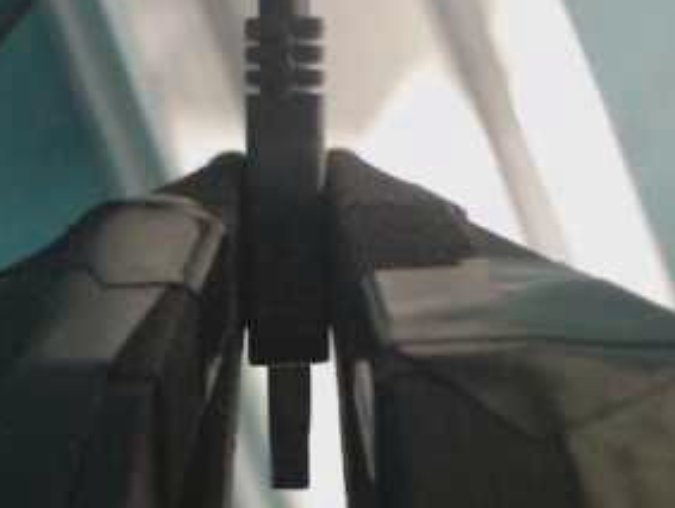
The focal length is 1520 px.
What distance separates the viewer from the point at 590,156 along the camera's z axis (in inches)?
7.56

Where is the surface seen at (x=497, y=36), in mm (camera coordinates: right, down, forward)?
(20, -27, 190)

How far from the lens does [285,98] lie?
0.461ft

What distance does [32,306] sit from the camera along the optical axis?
0.108 m

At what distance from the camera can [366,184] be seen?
5.92 inches

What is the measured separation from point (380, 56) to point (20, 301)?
87mm

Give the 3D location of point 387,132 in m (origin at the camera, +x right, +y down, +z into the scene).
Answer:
(0.006, -0.015, 0.186)

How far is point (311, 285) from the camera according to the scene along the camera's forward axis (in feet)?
0.466

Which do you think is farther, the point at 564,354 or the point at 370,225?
the point at 370,225

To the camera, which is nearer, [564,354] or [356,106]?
[564,354]

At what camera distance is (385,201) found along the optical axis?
0.144 m

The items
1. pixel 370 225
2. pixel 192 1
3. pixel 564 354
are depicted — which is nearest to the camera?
pixel 564 354

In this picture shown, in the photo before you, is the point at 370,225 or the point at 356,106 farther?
the point at 356,106

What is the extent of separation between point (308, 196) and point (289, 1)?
0.019 meters

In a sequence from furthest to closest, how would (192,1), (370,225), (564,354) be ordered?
(192,1), (370,225), (564,354)

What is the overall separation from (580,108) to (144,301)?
0.312 feet

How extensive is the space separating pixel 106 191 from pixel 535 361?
112 millimetres

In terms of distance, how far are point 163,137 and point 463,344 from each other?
0.082m

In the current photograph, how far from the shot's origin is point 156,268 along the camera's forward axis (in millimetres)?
119

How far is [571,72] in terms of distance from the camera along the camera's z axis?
0.191m

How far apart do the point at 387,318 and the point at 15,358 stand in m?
0.028

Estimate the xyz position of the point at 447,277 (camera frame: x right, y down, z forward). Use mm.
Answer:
(8, 2, 118)

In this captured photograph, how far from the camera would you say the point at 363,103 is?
0.607 ft
